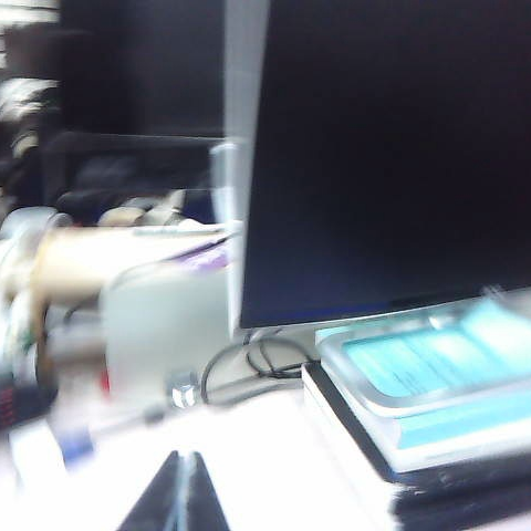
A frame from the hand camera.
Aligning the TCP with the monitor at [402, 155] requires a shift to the right.
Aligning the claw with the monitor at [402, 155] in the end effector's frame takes 139 mm to the right and 37 mm down.
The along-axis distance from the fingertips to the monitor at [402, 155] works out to 329 mm.
